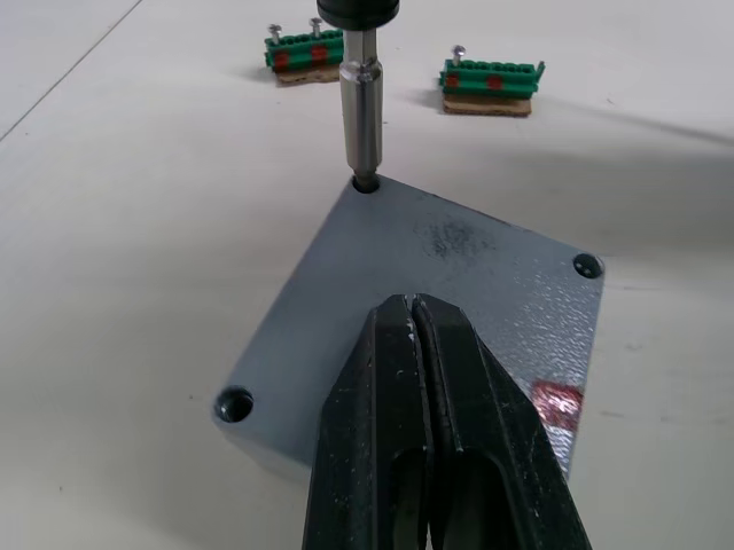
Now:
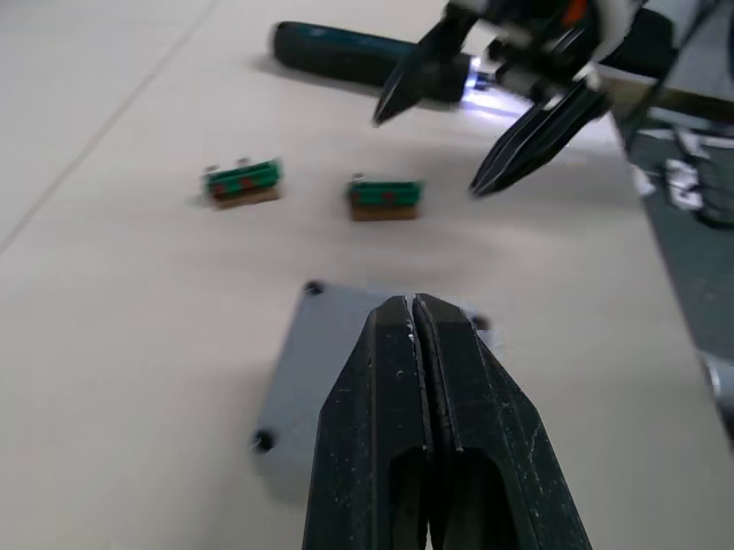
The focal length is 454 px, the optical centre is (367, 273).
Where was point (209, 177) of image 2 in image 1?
[270, 41]
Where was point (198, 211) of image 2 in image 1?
[254, 87]
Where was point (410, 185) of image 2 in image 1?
[528, 68]
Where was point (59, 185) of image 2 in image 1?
[93, 44]
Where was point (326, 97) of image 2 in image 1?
out of view
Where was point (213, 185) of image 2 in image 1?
[275, 53]
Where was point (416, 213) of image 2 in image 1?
[530, 109]
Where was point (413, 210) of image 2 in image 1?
[526, 104]
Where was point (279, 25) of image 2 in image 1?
out of view
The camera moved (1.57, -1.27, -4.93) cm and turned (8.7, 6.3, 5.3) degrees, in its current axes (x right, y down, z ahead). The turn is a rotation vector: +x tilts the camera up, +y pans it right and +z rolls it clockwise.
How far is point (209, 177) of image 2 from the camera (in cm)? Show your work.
Match in image 1: (270, 41)
Lens distortion: small
Corrected for the turn = (270, 41) rotated by (-8.7, -6.3, -5.3) degrees = (207, 128)
Parallax in y = 128 - 177 = -49 px
Pixels from centre = 128 - 273 = -145 px
Depth = (focal length × move down - pixels from centre × move ahead) / parallax = (454 × (-1.27) - (-145) × (-4.93)) / (-49) = (-576.58 - 714.85) / (-49) = -1291.43 / (-49) = 26.4 cm
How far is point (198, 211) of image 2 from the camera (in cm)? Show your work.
Match in image 1: (254, 87)
Lens distortion: small
Corrected for the turn = (254, 87) rotated by (-8.7, -6.3, -5.3) degrees = (192, 171)
Parallax in y = 171 - 211 = -40 px
Pixels from centre = 171 - 273 = -102 px
Depth = (focal length × move down - pixels from centre × move ahead) / parallax = (454 × (-1.27) - (-102) × (-4.93)) / (-40) = (-576.58 - 502.86) / (-40) = -1079.44 / (-40) = 27.0 cm
